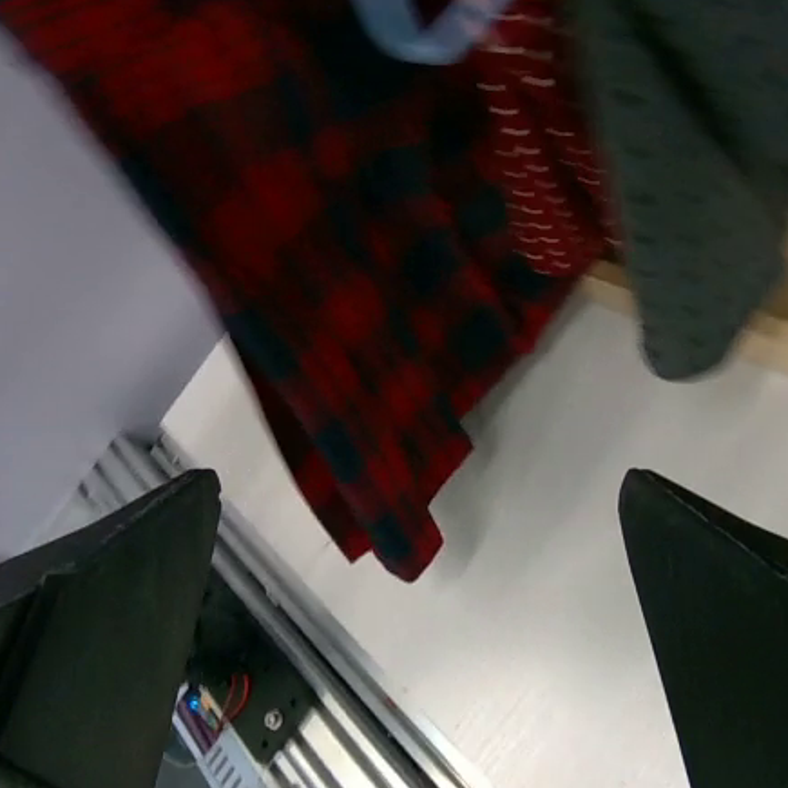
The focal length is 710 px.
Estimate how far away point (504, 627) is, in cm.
51.2
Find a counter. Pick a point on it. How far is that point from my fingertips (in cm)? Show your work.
Where the fingertips would meet: at (417, 482), depth ≈ 14.9 cm
Counter: at (564, 564), depth ≈ 50.9 cm
Forward = object depth - fingertip depth = 50.9 - 14.9 = 36.0 cm
Right of the fingertips ≈ 10.1 cm
Down from the fingertips ≈ 10.6 cm
Distance = √(forward² + right² + down²) = √(36.0² + 10.1² + 10.6²) = 38.9 cm
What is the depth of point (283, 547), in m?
0.636
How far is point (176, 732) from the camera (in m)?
0.624
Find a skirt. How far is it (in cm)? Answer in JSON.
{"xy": [537, 111], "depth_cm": 29.2}
